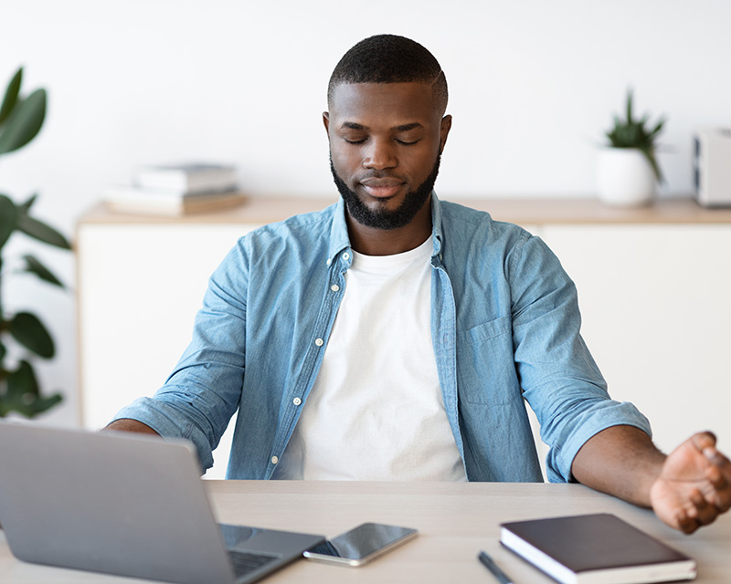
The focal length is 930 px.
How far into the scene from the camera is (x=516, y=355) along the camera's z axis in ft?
4.98

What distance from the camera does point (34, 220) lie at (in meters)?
2.63

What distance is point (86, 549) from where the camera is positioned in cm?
98

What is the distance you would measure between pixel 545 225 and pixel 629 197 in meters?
0.32

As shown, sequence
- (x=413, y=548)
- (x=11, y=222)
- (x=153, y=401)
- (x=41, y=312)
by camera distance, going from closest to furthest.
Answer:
1. (x=413, y=548)
2. (x=153, y=401)
3. (x=11, y=222)
4. (x=41, y=312)

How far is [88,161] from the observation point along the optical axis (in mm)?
2941

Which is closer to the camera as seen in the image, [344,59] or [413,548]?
[413,548]

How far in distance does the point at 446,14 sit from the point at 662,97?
71 cm

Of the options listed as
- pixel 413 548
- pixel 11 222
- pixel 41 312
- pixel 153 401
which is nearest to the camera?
pixel 413 548

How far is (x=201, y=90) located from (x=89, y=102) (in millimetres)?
355

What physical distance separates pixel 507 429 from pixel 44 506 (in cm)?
79

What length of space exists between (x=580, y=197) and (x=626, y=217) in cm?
36

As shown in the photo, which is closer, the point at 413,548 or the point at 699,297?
the point at 413,548

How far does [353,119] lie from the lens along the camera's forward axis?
1477 mm

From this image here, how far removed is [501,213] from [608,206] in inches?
13.6

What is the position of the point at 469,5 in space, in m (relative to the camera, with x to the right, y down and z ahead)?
(0.31, -0.87, 2.82)

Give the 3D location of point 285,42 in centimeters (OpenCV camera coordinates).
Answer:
(-25, -77, 286)

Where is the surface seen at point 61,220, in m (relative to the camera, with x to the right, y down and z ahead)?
(-0.97, -0.23, 2.97)

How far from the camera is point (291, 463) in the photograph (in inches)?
60.8

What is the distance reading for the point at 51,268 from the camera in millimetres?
2963

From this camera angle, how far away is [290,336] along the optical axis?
157cm

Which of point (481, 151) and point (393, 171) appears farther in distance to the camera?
point (481, 151)

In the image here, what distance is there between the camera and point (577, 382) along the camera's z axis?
1420 millimetres
